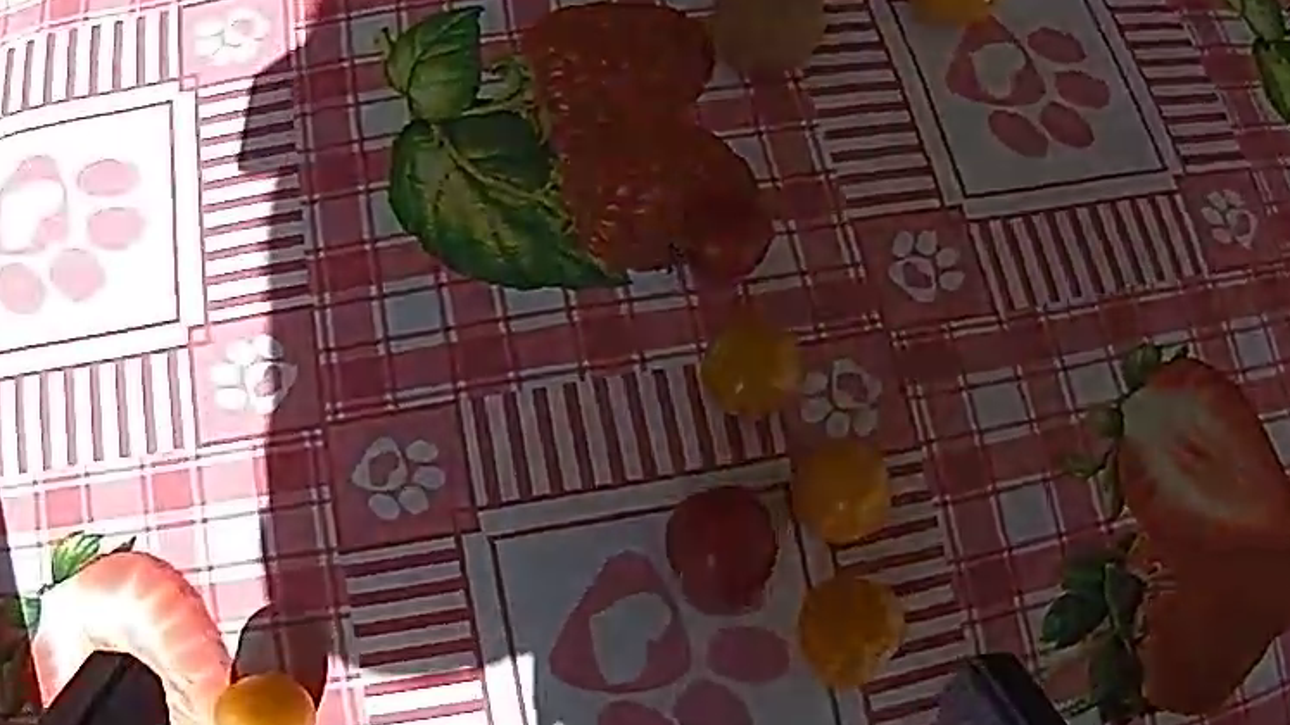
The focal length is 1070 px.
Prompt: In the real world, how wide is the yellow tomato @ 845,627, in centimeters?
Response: approximately 2 centimeters

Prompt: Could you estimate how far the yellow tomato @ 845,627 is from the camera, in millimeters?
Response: approximately 200 millimeters

